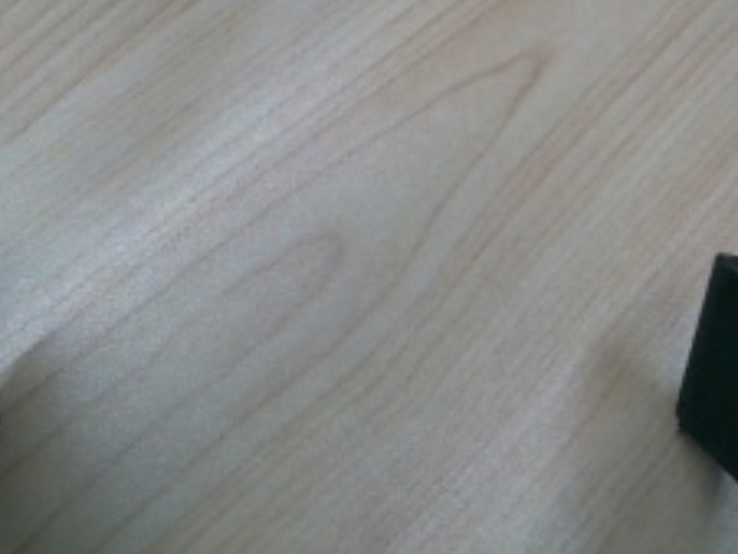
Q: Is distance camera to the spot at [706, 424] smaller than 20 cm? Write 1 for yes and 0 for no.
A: 1
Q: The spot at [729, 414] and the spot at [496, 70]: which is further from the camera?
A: spot at [496, 70]
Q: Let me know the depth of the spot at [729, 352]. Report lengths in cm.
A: 8.5
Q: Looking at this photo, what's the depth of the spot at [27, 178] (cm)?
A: 10.4
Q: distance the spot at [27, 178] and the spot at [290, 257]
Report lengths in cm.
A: 4.2
